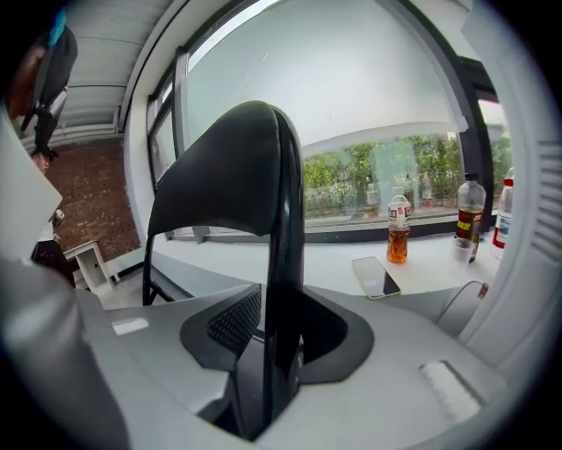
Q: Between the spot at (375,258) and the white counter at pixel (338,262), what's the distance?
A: 11.4 cm
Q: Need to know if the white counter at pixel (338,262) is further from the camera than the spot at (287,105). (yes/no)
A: no
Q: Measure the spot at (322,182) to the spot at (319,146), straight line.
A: 15.7 cm
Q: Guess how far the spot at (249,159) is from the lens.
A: 9.0 cm
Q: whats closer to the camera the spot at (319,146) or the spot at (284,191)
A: the spot at (284,191)
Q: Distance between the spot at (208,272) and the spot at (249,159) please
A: 57.0 cm
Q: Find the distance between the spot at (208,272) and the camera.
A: 51.0 cm
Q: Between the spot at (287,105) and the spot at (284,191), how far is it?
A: 64.6 cm
